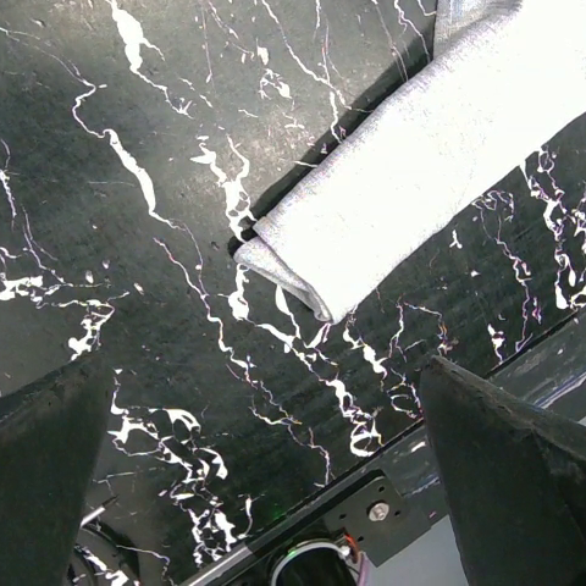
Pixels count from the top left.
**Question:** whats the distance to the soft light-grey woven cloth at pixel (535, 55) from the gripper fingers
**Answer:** 274 millimeters

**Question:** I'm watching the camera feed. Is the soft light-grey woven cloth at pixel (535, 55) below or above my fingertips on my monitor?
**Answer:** above

